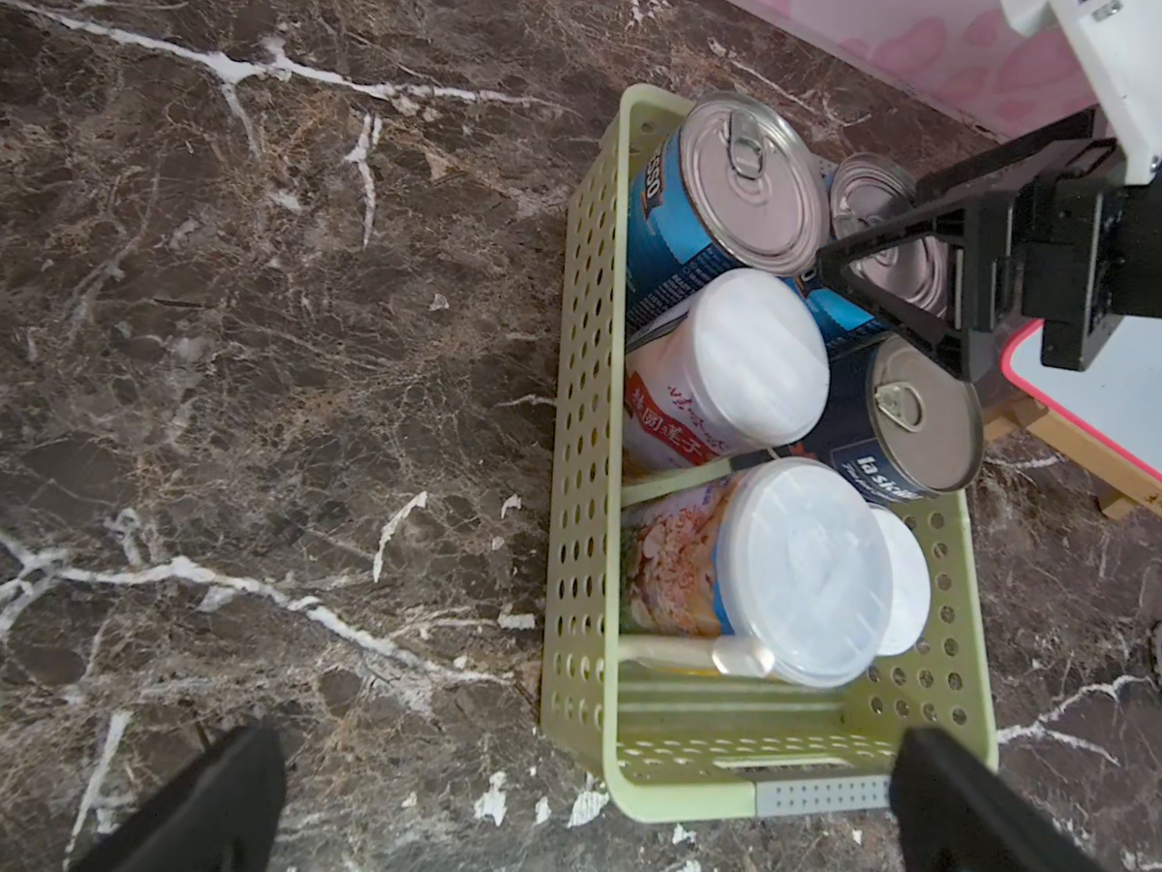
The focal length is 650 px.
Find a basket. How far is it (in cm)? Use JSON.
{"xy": [726, 774], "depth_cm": 25.1}
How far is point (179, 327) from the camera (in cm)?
27.5
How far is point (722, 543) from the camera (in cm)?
20.1
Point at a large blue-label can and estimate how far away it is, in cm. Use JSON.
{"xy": [726, 202], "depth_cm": 27.0}
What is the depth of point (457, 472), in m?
0.311
